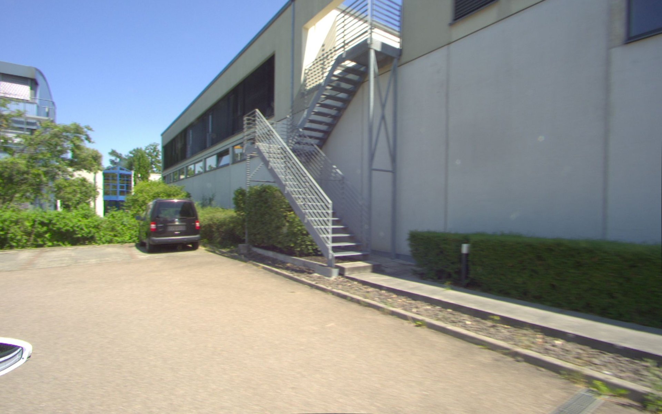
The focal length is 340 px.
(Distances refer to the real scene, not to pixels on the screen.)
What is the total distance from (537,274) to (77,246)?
615 inches

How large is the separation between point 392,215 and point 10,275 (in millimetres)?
9196

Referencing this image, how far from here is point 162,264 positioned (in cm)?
939

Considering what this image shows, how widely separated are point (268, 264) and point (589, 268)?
6.80 meters

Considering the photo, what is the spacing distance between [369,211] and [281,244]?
2.70 meters

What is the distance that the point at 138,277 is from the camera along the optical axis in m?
7.62

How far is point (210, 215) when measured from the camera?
1344cm

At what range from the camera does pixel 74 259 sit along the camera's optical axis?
1008 centimetres

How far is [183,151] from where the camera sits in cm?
2978

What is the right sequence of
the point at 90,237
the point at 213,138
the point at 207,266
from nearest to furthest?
the point at 207,266 < the point at 90,237 < the point at 213,138

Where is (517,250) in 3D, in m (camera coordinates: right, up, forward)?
(2.79, -0.53, 5.06)

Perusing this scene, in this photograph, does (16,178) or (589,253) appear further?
(16,178)

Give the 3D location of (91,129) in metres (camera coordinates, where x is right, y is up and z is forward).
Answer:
(-11.41, 3.81, 16.09)

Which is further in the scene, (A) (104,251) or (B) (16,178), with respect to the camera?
(B) (16,178)

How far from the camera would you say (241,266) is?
359 inches

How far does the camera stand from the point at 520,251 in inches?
197

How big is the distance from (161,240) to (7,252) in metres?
5.49

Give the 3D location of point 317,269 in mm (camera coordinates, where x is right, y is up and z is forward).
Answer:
(-316, -1193, 7418)

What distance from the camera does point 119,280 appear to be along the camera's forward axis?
7.34 m

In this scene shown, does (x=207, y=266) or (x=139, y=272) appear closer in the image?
(x=139, y=272)

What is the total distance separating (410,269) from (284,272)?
2.88 m

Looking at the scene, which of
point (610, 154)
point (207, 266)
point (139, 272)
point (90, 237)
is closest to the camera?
point (610, 154)

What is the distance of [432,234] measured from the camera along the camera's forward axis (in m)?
6.41
